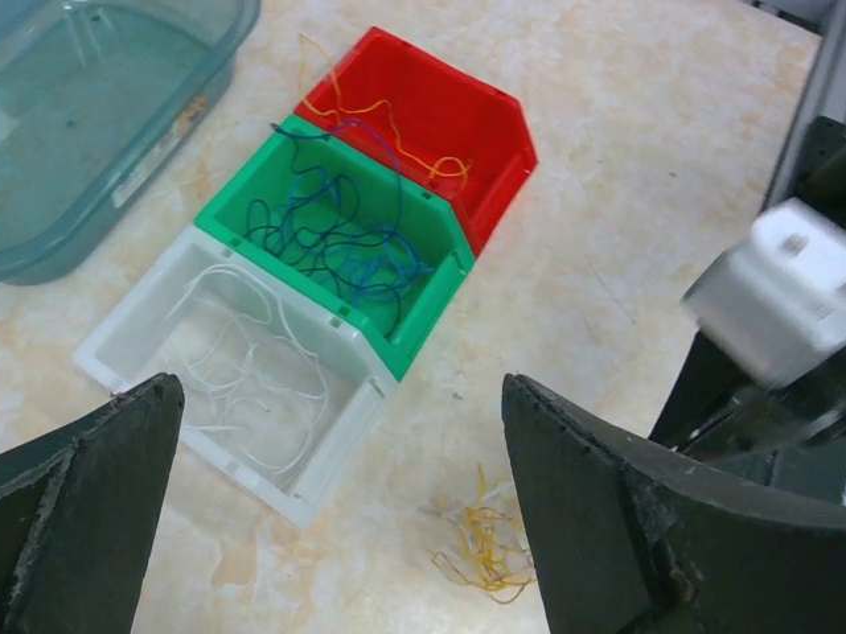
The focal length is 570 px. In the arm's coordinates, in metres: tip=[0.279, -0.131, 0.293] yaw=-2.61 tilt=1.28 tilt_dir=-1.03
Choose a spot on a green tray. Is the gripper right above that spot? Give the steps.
Green tray: pixel (402, 342)
Going straight down, the gripper lands at: (341, 503)
Error right in the picture ≈ 0.044 m
Error up in the picture ≈ 0.106 m
Picture right, in the arm's axes = (cos(yaw), sin(yaw)) = (cos(-2.61), sin(-2.61)) = (-0.862, -0.507)
Picture up, in the arm's axes = (-sin(yaw), cos(yaw)) = (0.507, -0.862)
Move = error right * picture right + error up * picture up = 0.044 * (-0.862, -0.507) + 0.106 * (0.507, -0.862) = (0.016, -0.114) m
Target = tip + move = (0.279, -0.131) + (0.016, -0.114) = (0.295, -0.245) m
Distance to move = sqrt(0.016^2 + (-0.114)^2) = 0.115 m
Lined up (within 0.02 m)? 0.115 >= 0.02, so no
